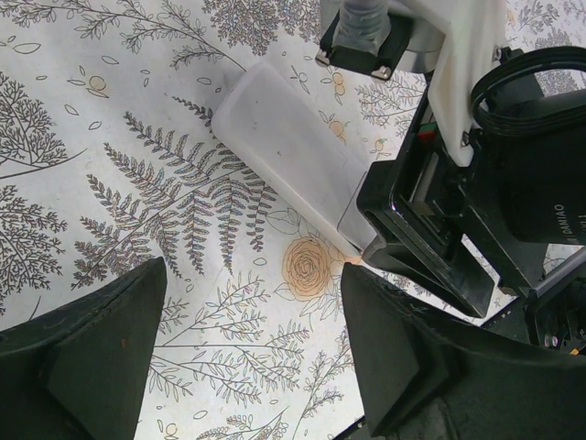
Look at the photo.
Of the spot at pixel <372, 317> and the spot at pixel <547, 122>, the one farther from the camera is the spot at pixel <547, 122>.
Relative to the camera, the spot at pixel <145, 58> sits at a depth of 20.1 centimetres.
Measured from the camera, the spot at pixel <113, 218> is 18.7 centimetres away.
